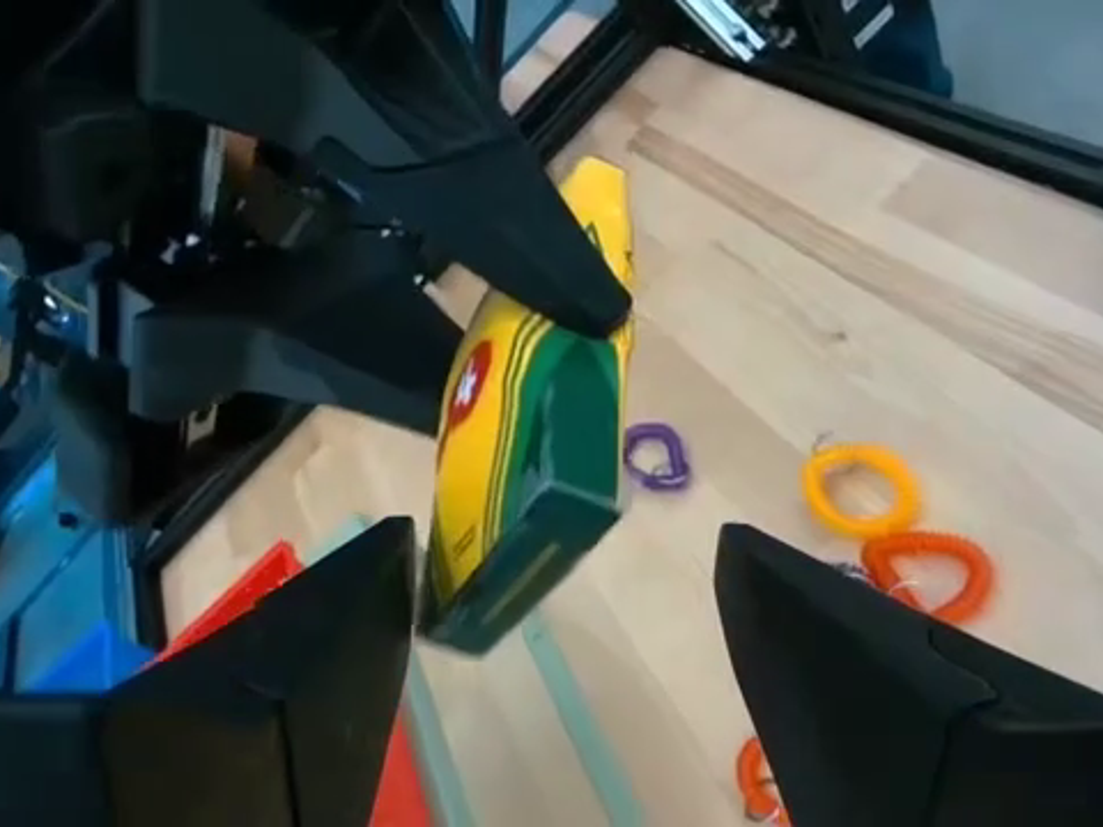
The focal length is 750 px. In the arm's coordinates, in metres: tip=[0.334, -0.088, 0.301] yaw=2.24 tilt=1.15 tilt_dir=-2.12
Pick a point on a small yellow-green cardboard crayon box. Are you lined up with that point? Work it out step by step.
Small yellow-green cardboard crayon box: at (527, 435)
Going straight down, the gripper lands at: (560, 551)
Offset right in the image ≈ 0.004 m
Offset up in the image ≈ 0.012 m
Image right, in the arm's axes = (cos(yaw), sin(yaw)) = (cos(2.24), sin(2.24)) = (-0.620, 0.784)
Image up, in the arm's axes = (-sin(yaw), cos(yaw)) = (-0.784, -0.620)
Move = offset right * image right + offset up * image up = 0.004 * (-0.620, 0.784) + 0.012 * (-0.784, -0.620) = (-0.012, -0.004) m
Target = tip + move = (0.334, -0.088) + (-0.012, -0.004) = (0.322, -0.092) m
Distance to move = sqrt((-0.012)^2 + (-0.004)^2) = 0.013 m
Lined up (within 0.02 m)? 0.013 < 0.02, so yes
